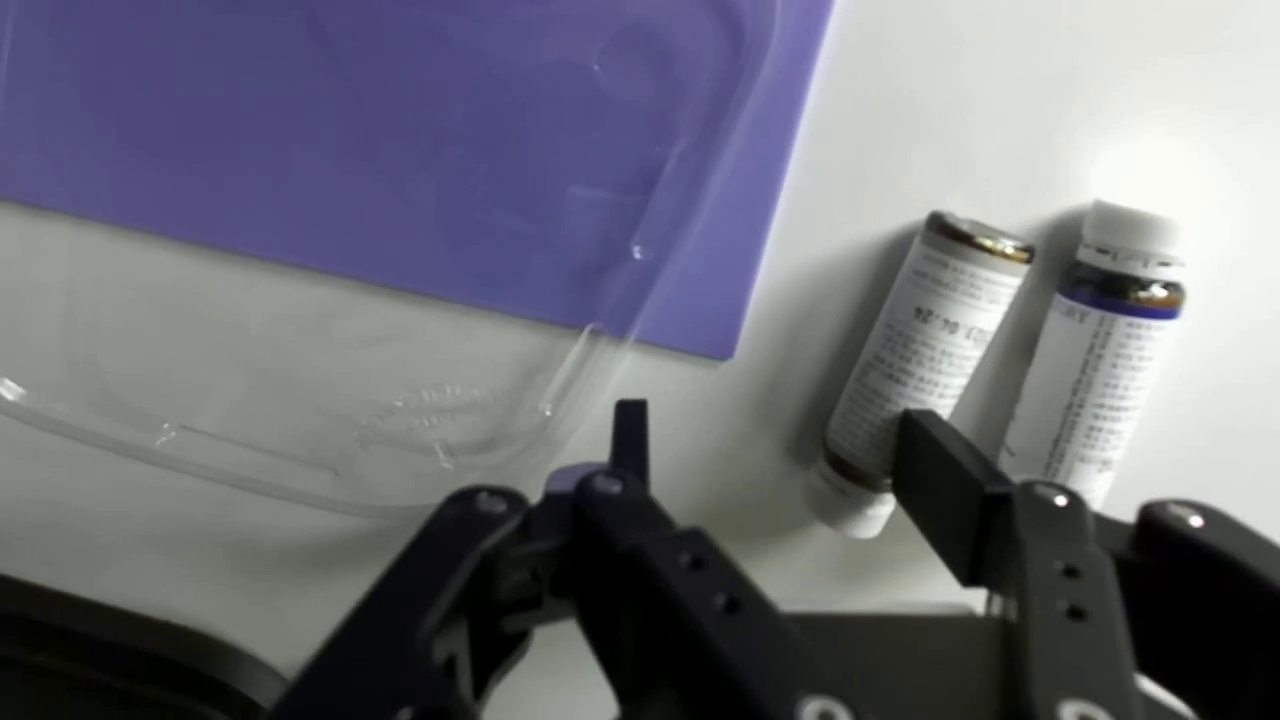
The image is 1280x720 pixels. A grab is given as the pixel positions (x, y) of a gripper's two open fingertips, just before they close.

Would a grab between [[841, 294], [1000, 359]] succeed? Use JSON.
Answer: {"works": true}

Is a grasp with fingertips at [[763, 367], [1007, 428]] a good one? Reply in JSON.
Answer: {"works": true}

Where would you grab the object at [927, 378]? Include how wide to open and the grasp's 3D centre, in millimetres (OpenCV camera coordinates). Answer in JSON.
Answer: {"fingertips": [[810, 345], [984, 403]], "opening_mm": 45, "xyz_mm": [62, 3, 178]}

